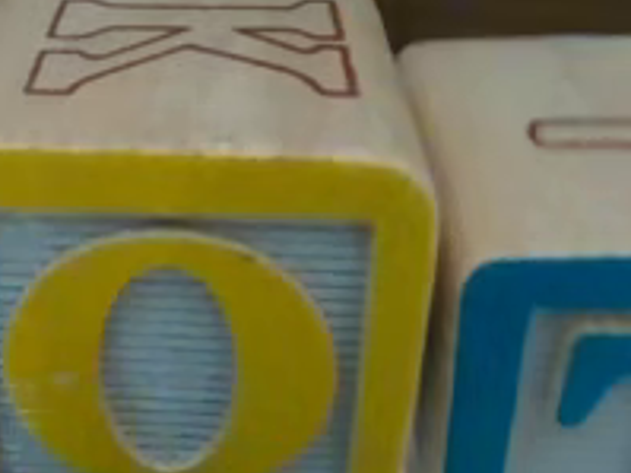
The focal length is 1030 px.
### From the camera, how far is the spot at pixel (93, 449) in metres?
0.063

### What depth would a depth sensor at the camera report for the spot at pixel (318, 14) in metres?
0.071

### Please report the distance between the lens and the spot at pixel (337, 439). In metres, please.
0.064

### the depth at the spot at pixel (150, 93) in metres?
0.059

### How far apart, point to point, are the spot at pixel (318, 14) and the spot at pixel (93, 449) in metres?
0.032

